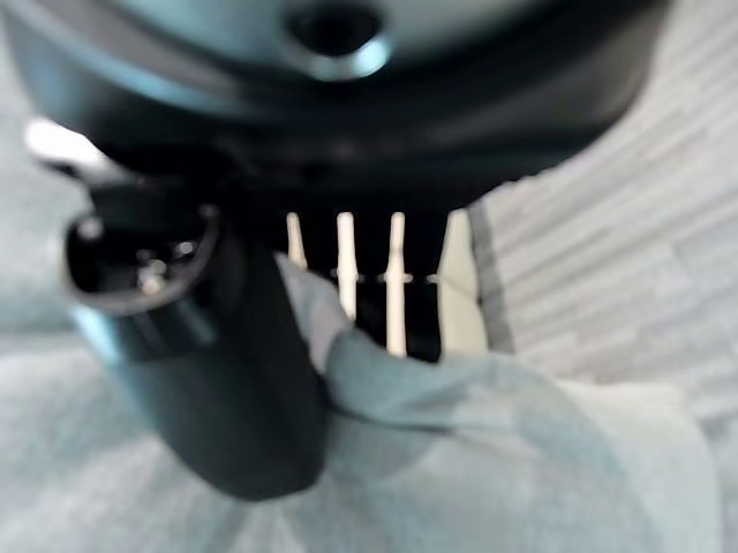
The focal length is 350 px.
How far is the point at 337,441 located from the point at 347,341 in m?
0.03

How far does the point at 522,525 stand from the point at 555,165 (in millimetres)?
88

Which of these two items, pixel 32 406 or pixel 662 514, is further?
pixel 662 514

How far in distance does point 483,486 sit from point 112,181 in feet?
0.34

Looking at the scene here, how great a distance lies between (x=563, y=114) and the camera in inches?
2.00

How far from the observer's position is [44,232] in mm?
100

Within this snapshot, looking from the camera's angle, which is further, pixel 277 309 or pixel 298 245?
pixel 298 245

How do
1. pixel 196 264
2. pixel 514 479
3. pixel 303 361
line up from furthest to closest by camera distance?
pixel 514 479
pixel 303 361
pixel 196 264

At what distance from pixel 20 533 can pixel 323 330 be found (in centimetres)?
7.6

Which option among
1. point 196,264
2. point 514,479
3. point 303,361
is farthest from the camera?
point 514,479

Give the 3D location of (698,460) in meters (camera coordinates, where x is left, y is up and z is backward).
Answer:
(-0.124, -0.065, -0.130)

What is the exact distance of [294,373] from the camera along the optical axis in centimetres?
6.9

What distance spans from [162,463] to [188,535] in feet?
0.05

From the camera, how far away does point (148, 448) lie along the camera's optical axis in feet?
0.26

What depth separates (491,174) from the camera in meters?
0.06

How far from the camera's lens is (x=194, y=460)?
0.07 meters

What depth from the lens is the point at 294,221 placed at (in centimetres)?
9.8

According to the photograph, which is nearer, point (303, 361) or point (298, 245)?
point (303, 361)

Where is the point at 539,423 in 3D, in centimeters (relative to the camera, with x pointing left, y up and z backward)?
(-5.0, -3.9, -10.2)

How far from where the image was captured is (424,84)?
0.04m

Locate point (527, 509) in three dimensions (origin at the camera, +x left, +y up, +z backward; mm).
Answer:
(-42, -58, -91)

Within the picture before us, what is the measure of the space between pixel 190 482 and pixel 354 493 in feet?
0.12

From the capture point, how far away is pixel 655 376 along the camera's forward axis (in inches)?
24.49
